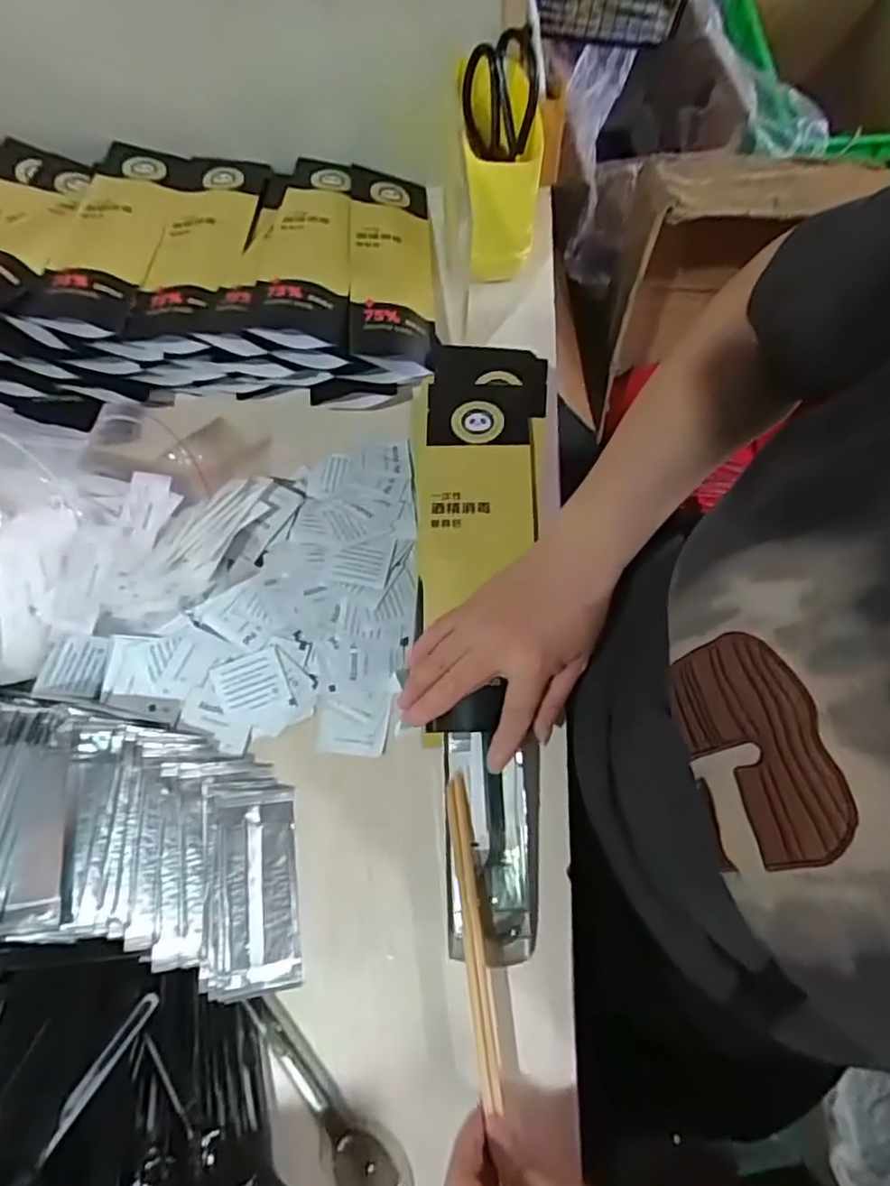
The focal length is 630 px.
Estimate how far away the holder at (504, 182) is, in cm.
55.3
